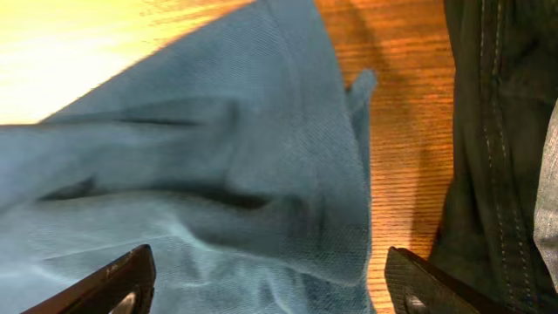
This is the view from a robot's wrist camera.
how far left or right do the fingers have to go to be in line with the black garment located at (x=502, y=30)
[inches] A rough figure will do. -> 4 inches right
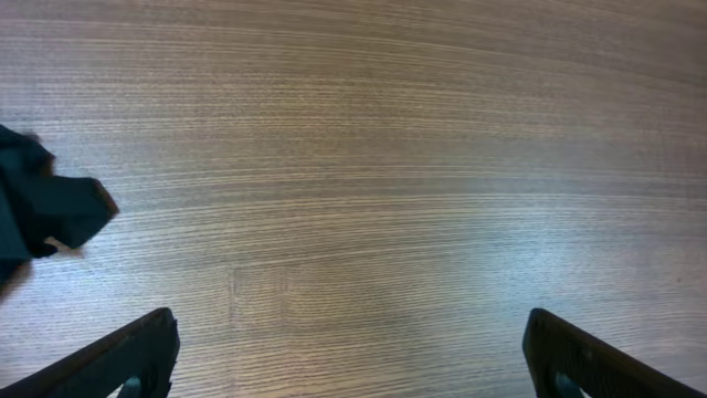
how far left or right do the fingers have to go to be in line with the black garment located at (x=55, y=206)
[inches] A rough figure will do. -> 7 inches left
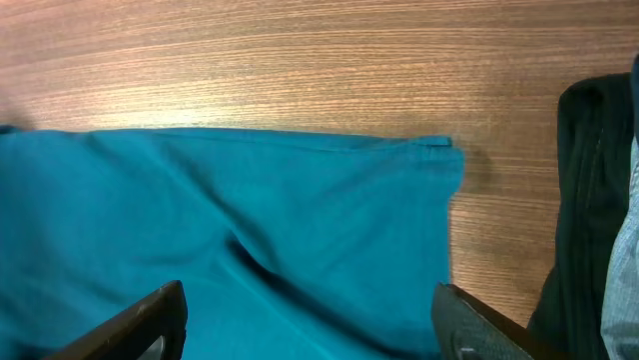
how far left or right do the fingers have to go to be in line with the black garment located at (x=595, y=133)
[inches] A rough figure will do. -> 7 inches right
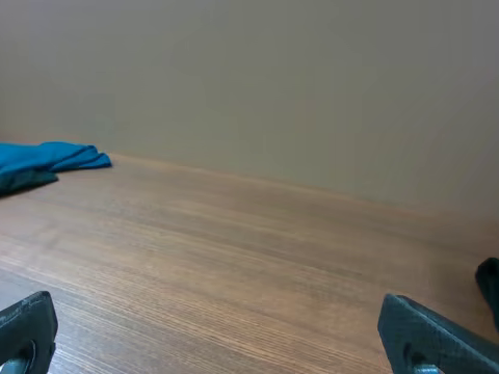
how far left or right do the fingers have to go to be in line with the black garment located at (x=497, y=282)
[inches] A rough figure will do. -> 12 inches right
